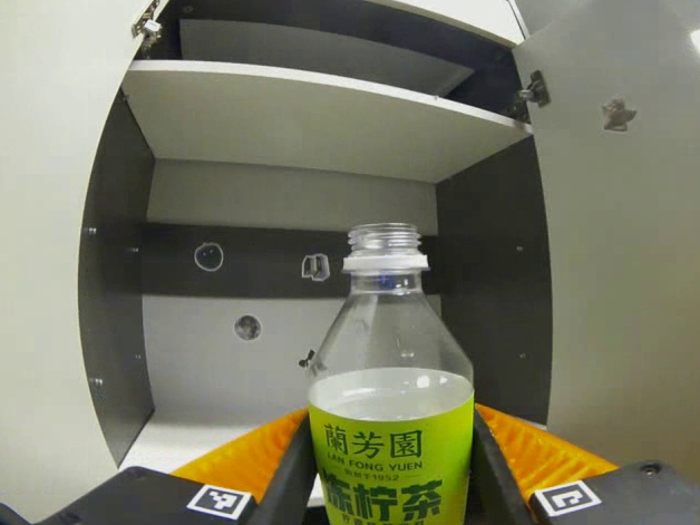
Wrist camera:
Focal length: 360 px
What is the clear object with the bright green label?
a drink bottle without a cap
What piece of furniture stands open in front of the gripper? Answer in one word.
cabinet
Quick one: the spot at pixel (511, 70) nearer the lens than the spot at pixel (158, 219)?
Yep.
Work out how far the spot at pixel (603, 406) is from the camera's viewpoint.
It's roughly 28 centimeters from the lens.
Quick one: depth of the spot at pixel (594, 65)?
Roughly 27 centimeters from the viewpoint.
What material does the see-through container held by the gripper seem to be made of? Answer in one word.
plastic
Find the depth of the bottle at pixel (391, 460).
Looks like 10 centimeters.
